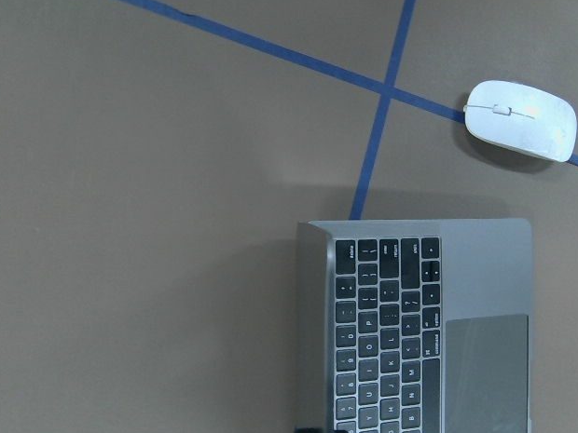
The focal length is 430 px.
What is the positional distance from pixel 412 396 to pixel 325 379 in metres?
0.064

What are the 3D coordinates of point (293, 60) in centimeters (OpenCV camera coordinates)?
(0.4, -13.2, 36.8)

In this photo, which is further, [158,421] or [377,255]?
[158,421]

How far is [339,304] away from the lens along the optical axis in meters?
0.283

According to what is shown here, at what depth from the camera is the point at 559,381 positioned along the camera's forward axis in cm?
39.2

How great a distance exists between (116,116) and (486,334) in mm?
325

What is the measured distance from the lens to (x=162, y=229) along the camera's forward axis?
342 mm

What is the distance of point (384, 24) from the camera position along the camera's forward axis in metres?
0.385

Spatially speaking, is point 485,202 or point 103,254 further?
point 485,202

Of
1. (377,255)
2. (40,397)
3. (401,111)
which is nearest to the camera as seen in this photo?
(377,255)

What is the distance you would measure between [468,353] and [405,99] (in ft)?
0.715

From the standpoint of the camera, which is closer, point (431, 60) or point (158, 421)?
point (158, 421)

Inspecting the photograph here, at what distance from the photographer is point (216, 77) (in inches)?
13.97

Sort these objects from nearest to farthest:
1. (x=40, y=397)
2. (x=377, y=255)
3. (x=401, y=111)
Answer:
(x=377, y=255), (x=40, y=397), (x=401, y=111)

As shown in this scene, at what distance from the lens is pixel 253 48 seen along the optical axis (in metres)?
0.362

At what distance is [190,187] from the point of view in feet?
1.138

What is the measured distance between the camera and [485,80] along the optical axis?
39.8 cm

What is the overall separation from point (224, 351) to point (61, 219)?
16.2cm

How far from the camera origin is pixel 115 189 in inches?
13.28

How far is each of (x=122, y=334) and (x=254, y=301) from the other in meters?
0.104

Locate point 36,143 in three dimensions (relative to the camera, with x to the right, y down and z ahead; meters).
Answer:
(-0.191, -0.055, 0.329)

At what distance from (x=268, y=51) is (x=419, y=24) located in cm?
14.1

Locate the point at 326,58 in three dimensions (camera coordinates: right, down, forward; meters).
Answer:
(0.033, -0.136, 0.374)
